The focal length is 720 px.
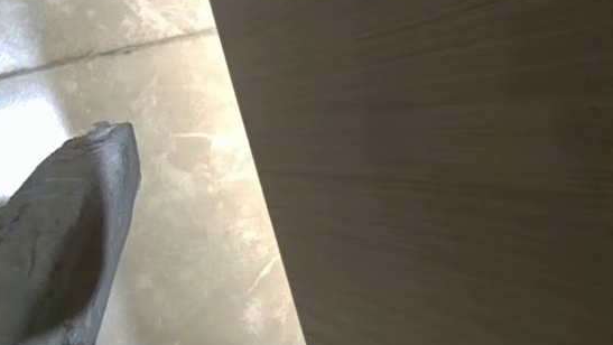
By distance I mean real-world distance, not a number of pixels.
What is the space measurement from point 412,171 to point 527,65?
74 mm

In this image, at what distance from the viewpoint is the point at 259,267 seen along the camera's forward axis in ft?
2.010

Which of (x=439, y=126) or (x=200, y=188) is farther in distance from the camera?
(x=200, y=188)

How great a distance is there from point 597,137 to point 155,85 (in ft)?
1.469

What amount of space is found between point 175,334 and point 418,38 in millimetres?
419

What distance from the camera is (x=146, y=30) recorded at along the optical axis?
0.573 metres

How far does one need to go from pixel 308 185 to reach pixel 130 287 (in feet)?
0.942

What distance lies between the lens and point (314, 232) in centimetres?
34.8

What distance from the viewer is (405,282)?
28.2 cm

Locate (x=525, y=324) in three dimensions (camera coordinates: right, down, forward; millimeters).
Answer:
(69, 48, 221)

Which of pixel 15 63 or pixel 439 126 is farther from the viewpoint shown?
pixel 15 63

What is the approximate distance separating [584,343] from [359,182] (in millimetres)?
119

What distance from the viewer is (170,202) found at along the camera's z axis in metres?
0.582

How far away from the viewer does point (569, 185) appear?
187 millimetres

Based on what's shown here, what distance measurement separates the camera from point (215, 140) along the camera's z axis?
0.596m

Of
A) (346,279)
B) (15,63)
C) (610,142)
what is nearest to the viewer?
(610,142)

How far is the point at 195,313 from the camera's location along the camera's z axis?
592mm

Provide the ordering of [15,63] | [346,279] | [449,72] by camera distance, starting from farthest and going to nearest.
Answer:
[15,63], [346,279], [449,72]

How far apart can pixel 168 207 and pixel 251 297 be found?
0.104 meters

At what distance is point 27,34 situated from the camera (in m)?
0.539

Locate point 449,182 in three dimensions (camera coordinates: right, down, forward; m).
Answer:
(0.048, 0.003, 0.236)

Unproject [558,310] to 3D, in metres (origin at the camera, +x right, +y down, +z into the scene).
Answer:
(0.074, 0.041, 0.205)

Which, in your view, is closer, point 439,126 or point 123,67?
point 439,126
